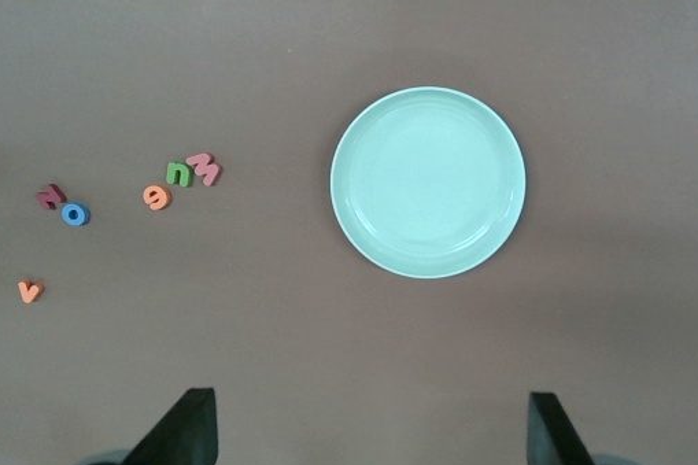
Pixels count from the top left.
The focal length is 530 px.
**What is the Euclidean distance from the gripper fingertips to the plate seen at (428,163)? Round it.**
41cm.

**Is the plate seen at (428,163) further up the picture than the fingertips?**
Yes.

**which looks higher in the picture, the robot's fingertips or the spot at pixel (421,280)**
The spot at pixel (421,280).

